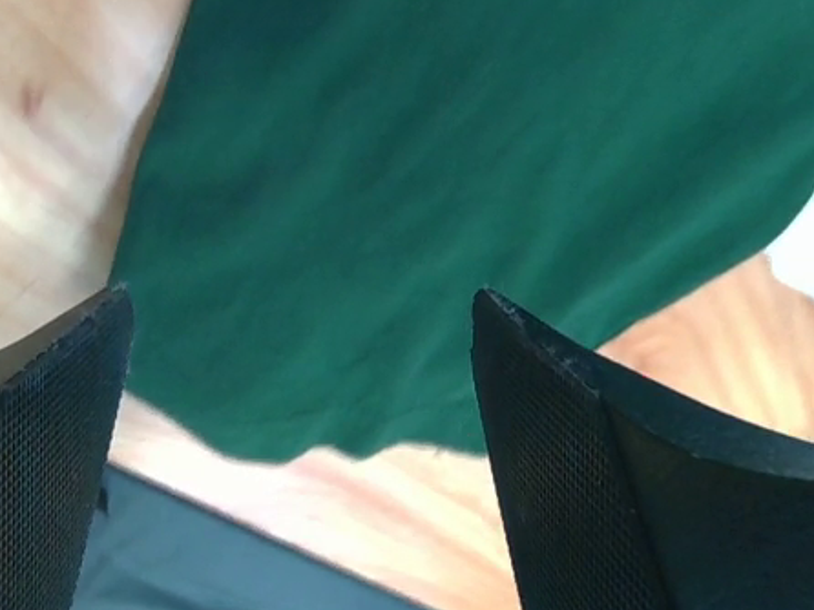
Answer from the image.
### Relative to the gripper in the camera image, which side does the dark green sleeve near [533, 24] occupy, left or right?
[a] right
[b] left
a

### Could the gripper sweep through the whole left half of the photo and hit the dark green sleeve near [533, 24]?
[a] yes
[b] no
b

